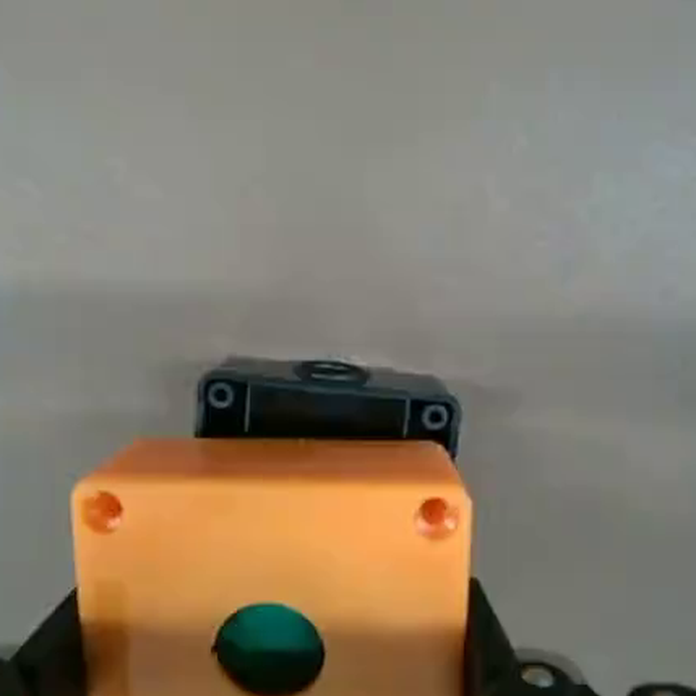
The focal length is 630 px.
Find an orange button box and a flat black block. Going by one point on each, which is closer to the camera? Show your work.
Orange button box: at (273, 615), depth ≈ 12.1 cm
Flat black block: at (325, 403), depth ≈ 16.4 cm
Comparison: 12.1 < 16.4
Answer: orange button box
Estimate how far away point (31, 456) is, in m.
0.203
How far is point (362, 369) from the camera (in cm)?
18.9
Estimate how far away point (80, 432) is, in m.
0.201
